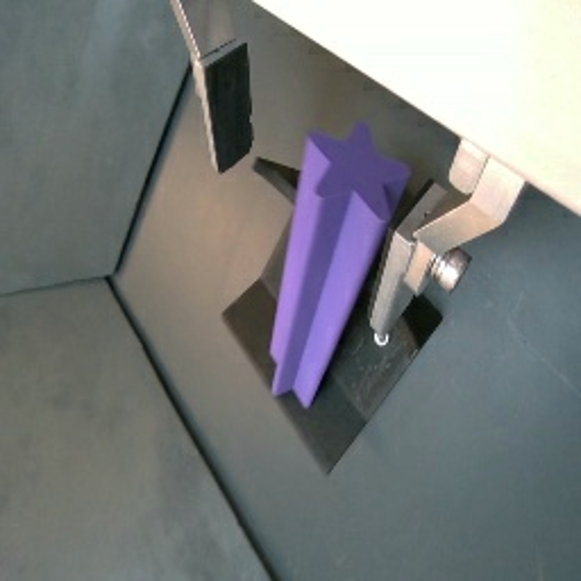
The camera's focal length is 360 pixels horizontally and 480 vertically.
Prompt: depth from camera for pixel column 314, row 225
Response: Pixel column 314, row 225 has a depth from the camera of 14.1 cm.

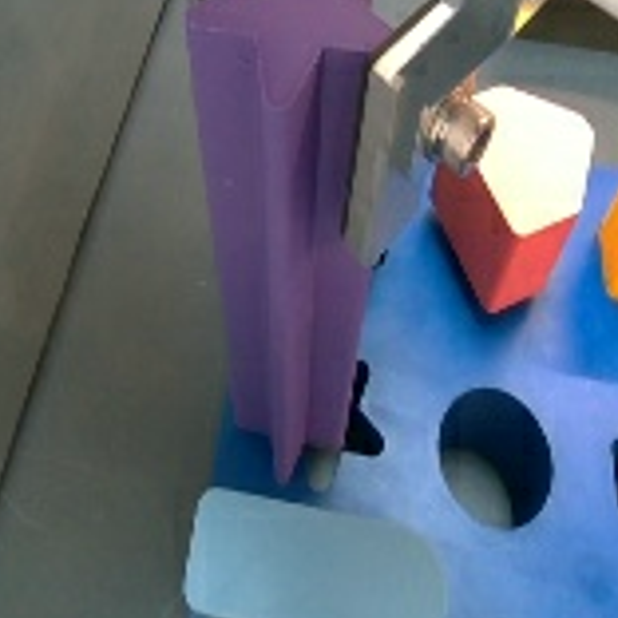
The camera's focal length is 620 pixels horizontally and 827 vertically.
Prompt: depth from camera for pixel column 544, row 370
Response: Pixel column 544, row 370 has a depth from the camera of 26.3 cm.

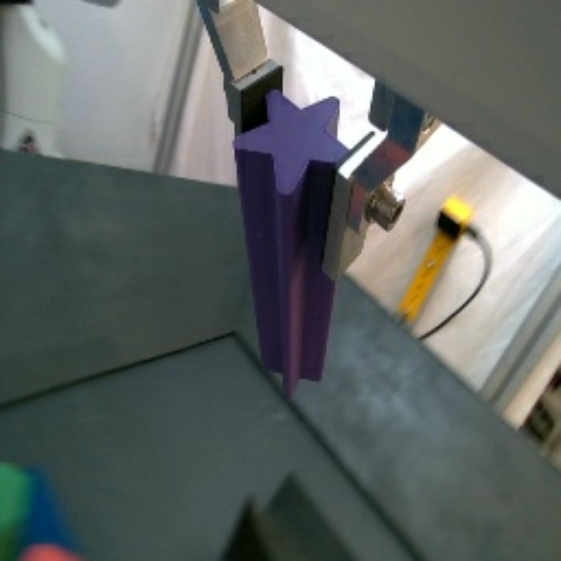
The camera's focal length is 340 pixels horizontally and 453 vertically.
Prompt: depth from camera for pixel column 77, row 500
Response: Pixel column 77, row 500 has a depth from the camera of 32.6 cm.

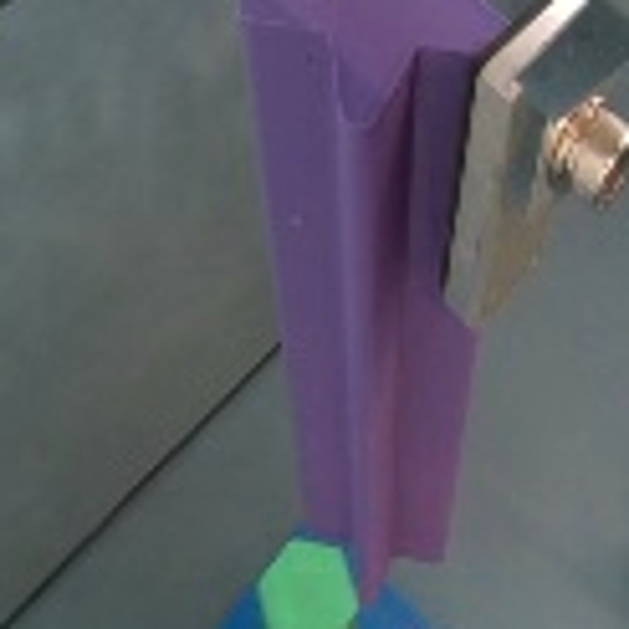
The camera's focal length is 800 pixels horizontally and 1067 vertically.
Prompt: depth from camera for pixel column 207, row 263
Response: Pixel column 207, row 263 has a depth from the camera of 49.1 cm.

